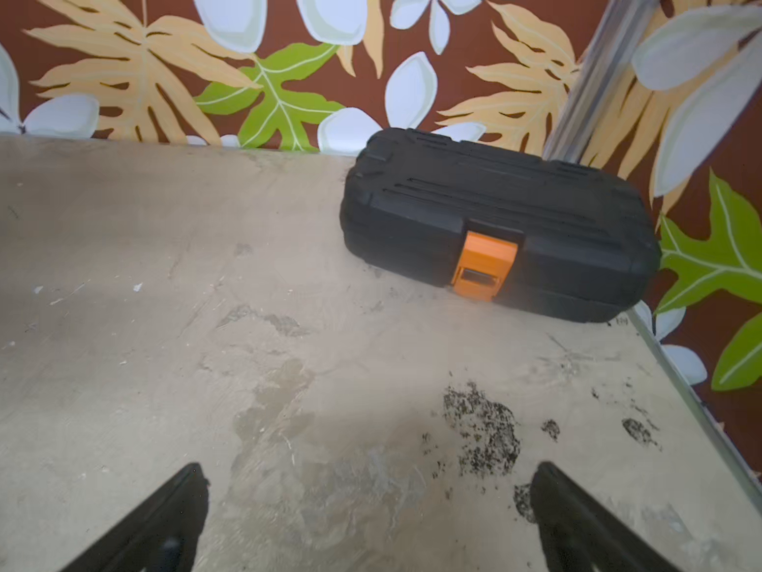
[request] How far back from the lens is the closed black case at (496,225), in cm? A rough figure will do. Answer in a sentence.
[reply] The distance from the camera to the closed black case at (496,225) is 24 cm.
[request] how far left or right do the fingers have to go to be in line with the closed black case at (496,225)
[cm] A rough figure will do. Answer in a sentence.
[reply] The sideways correction needed to align the end effector with the closed black case at (496,225) is 9 cm to the right.
